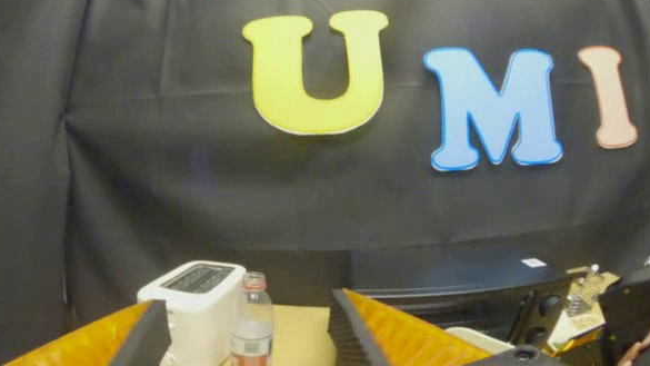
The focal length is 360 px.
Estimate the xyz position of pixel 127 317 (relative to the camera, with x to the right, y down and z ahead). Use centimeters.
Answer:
(-7.4, 6.5, 11.8)

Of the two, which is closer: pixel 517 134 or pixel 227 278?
pixel 227 278

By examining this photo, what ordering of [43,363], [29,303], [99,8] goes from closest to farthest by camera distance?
[43,363]
[29,303]
[99,8]

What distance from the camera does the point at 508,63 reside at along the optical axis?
79.9 cm

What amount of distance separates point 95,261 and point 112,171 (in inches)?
11.72

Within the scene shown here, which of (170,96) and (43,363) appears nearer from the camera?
(43,363)

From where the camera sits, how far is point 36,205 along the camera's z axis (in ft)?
1.997

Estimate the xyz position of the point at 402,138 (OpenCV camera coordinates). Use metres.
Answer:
(0.181, -0.110, 0.801)

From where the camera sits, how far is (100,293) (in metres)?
0.821

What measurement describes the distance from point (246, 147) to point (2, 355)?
0.818 m

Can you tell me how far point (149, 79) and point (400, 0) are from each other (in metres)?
0.706

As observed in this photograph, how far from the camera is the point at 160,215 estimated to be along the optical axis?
2.644ft

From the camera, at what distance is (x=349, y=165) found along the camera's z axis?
2.639 feet

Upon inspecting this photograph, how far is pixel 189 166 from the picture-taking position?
2.614 feet

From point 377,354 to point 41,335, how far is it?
895mm

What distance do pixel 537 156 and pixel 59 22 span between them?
1298mm

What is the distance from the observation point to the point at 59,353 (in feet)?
0.265

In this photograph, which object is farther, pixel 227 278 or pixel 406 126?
pixel 406 126

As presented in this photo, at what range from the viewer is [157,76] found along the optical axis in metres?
0.798

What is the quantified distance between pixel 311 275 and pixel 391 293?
37.4 cm

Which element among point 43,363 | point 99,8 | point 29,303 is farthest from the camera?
point 99,8

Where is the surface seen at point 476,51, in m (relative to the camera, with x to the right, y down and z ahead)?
(0.408, -0.355, 0.802)

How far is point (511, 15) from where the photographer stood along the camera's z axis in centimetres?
80.1
